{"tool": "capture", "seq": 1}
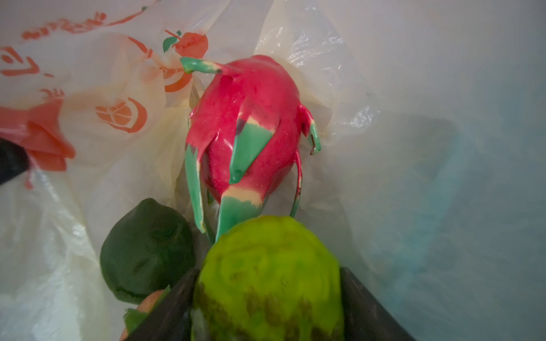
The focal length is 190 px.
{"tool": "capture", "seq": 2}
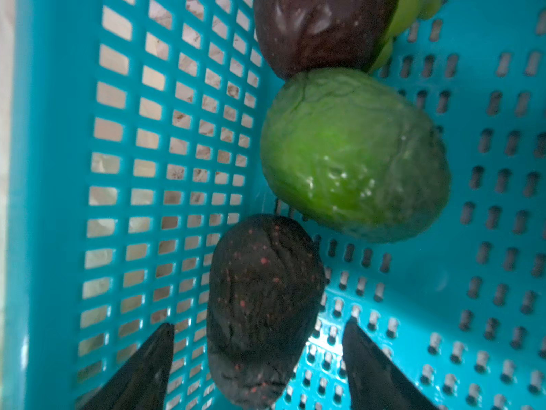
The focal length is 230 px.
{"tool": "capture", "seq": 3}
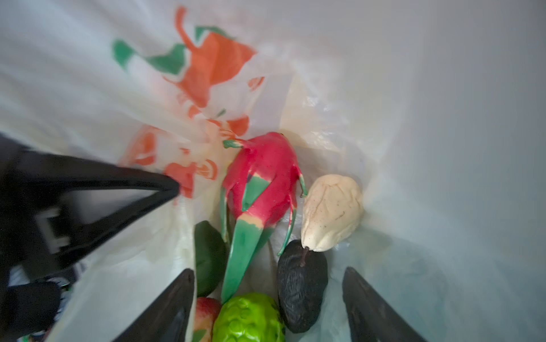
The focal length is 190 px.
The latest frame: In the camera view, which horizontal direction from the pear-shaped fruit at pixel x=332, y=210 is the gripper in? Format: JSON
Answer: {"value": "left"}
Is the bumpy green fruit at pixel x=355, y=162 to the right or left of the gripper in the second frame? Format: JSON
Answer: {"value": "right"}
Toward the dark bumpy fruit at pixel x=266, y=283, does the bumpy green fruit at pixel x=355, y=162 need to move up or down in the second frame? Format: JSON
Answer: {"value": "down"}
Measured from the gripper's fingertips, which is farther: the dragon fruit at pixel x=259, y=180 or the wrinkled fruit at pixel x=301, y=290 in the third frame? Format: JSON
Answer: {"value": "wrinkled fruit"}
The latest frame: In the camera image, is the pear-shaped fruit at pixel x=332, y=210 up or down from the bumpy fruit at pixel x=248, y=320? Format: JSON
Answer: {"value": "up"}
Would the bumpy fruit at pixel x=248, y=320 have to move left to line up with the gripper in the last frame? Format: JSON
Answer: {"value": false}
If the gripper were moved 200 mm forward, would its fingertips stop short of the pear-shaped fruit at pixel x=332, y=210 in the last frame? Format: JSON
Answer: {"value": false}
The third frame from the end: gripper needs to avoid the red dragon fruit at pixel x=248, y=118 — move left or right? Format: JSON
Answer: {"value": "right"}
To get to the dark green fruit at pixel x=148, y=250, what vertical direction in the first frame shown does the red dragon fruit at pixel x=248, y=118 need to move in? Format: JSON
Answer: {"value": "down"}
